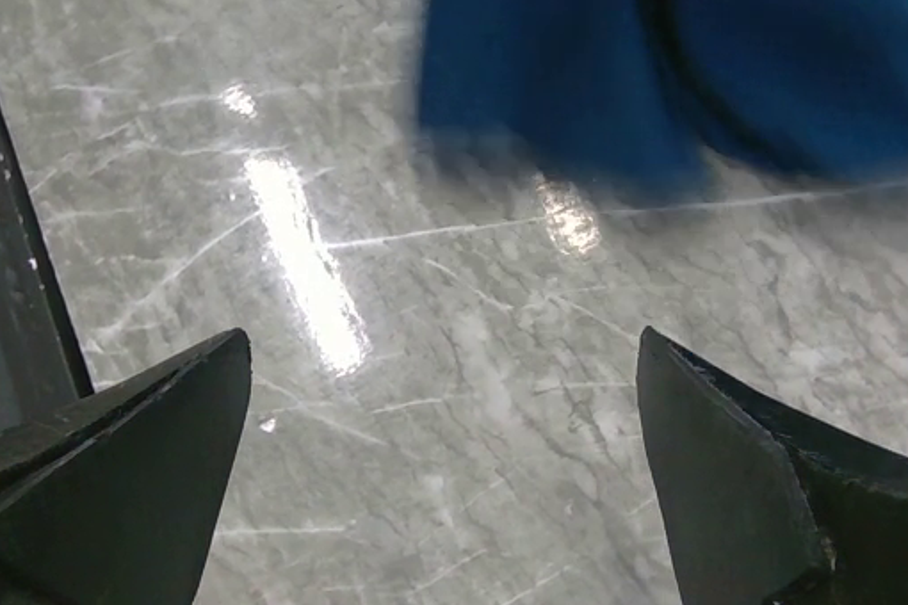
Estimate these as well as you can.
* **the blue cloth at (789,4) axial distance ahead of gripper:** 0.167 m
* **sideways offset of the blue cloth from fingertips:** 0.129 m right
